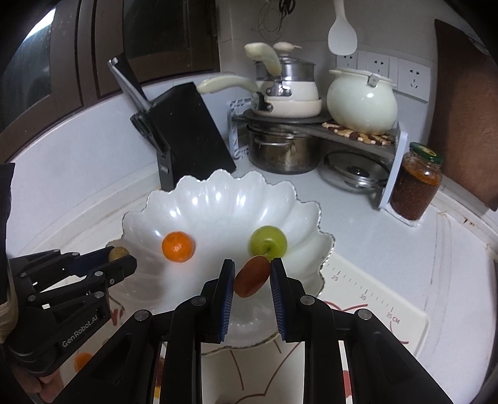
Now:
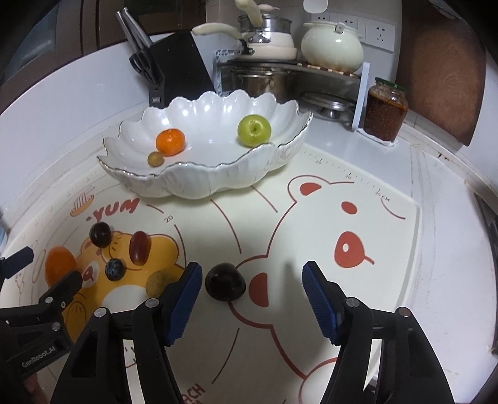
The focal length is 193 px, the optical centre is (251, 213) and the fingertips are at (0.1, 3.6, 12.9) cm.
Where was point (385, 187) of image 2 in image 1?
[399, 303]
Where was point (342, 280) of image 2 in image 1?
out of view
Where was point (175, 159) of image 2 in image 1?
[182, 268]
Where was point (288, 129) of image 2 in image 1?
[306, 243]
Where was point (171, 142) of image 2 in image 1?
[178, 253]
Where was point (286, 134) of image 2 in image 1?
[303, 249]
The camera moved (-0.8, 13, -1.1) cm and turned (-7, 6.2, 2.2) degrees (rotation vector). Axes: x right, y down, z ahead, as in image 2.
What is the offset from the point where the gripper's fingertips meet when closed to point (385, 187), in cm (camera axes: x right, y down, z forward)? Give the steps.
Match in image 1: (399, 303)
Lens distortion: too large to triangulate
Estimated depth ≈ 22.9 cm
Right of the camera ≈ 19.5 cm
Down from the camera ≈ -3.8 cm
From the fingertips = (right, down, depth) − fingertips = (19.5, -3.8, 22.9) − (0.1, 3.6, 12.9) = (19.4, -7.4, 10.0) cm
Between the fingers? no
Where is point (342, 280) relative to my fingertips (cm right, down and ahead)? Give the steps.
Match in image 1: out of view, so can't triangulate
Estimated depth ≈ 14.3 cm
Right of the camera ≈ 7.6 cm
Down from the camera ≈ 5.6 cm
From the fingertips = (right, down, depth) − fingertips = (7.6, 5.6, 14.3) − (0.1, 3.6, 12.9) = (7.5, 2.0, 1.4) cm
Between the fingers? no
